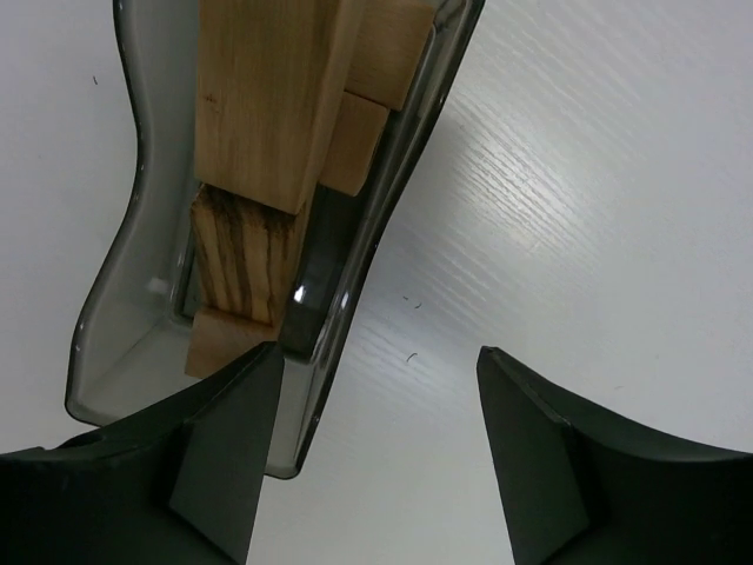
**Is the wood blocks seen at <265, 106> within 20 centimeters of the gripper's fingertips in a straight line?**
Yes

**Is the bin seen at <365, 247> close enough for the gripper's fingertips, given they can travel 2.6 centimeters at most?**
No

